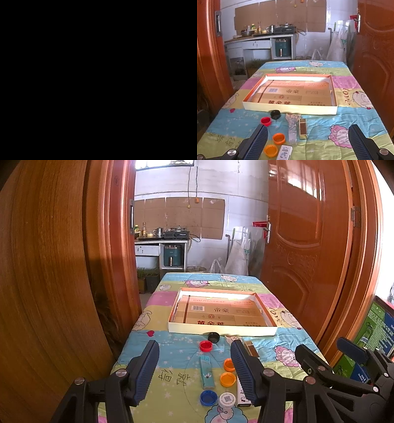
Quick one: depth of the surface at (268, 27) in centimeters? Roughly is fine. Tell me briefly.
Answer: Looks like 218 centimeters.
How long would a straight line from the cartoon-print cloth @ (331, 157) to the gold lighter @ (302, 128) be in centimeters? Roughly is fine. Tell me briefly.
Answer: They're about 10 centimeters apart.
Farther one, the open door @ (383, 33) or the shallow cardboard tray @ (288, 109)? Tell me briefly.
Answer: The open door.
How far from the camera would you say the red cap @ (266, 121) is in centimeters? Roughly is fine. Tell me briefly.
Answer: I'd estimate 35 centimeters.
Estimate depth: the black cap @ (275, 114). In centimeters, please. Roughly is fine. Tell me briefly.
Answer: About 36 centimeters.
